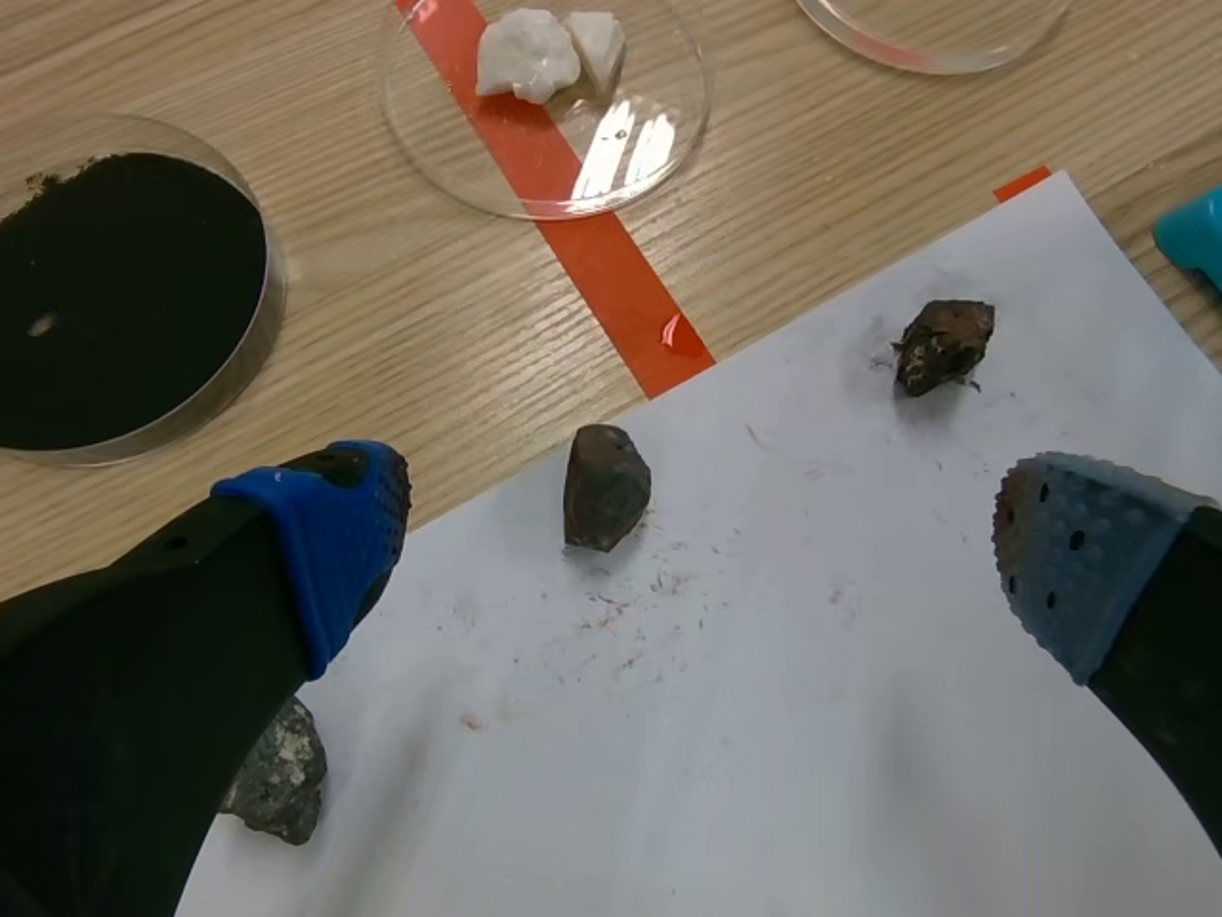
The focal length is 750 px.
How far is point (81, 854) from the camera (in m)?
0.063
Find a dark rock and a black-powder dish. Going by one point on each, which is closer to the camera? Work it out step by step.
Dark rock: pixel (608, 488), depth ≈ 16.0 cm
Black-powder dish: pixel (125, 287), depth ≈ 18.5 cm
Comparison: 16.0 < 18.5
Closer: dark rock
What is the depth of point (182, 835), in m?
0.076
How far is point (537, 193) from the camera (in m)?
0.201
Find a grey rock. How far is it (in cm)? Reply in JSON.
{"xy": [283, 774], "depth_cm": 14.3}
